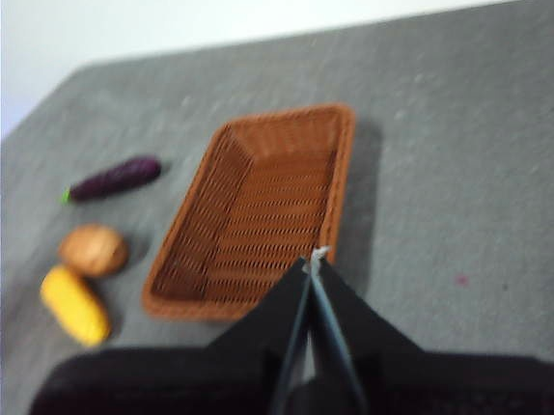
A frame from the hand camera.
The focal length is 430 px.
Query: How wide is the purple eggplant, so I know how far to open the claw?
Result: Close to 34 mm.
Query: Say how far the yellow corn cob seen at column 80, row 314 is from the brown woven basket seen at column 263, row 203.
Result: Looks like 232 mm.
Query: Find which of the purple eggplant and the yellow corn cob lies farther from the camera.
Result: The purple eggplant is the more distant one.
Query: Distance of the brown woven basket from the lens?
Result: 539 mm or so.
